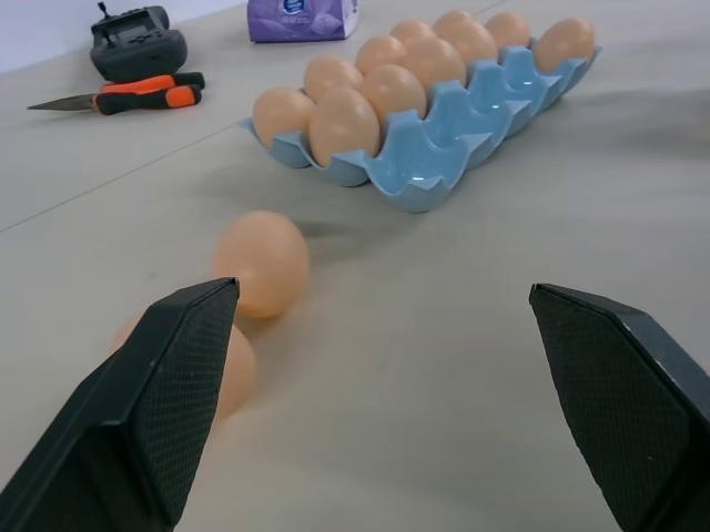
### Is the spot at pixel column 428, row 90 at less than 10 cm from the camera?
no

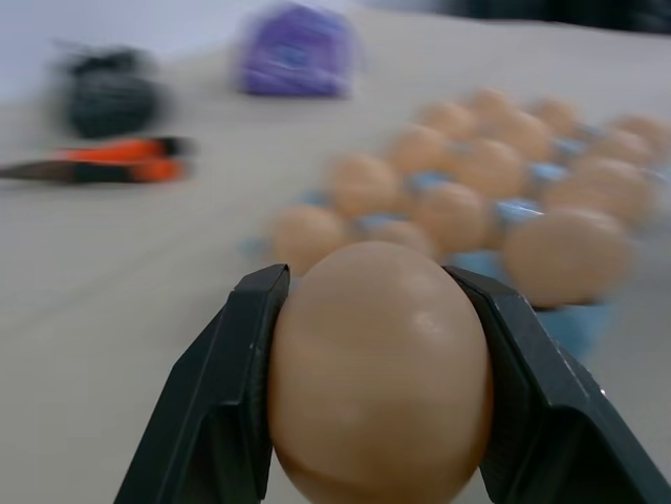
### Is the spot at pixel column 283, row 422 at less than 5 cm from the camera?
no

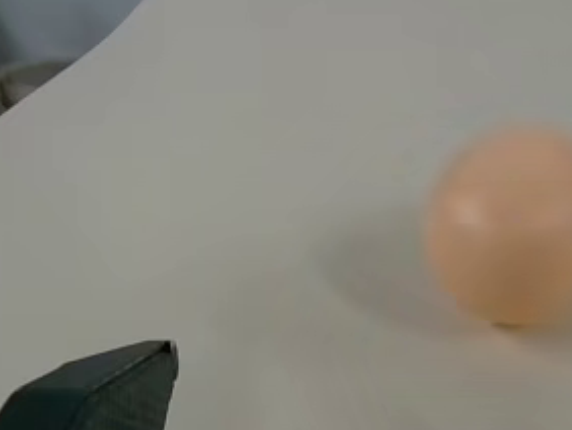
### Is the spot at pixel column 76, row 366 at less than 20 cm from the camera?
yes

